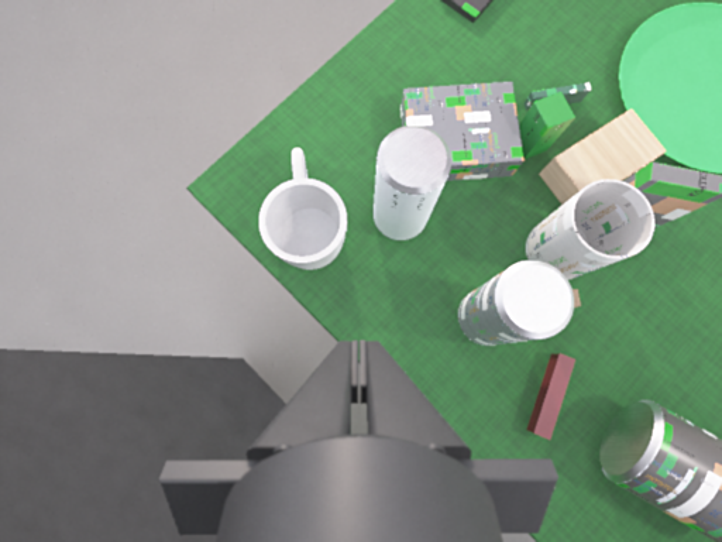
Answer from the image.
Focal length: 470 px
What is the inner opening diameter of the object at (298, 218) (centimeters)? 6.5
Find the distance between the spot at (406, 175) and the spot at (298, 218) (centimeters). 15.7
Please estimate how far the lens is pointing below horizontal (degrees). 79
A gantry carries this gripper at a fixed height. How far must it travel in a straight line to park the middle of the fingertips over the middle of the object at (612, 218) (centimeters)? 21.6
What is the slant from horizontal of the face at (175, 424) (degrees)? 90
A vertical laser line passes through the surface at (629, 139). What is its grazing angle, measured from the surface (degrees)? 90
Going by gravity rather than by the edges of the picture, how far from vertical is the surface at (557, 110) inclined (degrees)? 90
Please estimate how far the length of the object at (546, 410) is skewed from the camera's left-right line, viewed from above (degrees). 68
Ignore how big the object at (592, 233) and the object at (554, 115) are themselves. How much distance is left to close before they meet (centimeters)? 6.6
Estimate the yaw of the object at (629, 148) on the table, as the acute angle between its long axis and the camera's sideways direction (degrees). 33
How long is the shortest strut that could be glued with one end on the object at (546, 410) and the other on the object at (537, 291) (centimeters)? 4.2
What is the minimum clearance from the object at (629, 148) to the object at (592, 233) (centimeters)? 0.8
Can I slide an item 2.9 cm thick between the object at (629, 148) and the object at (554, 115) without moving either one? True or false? false
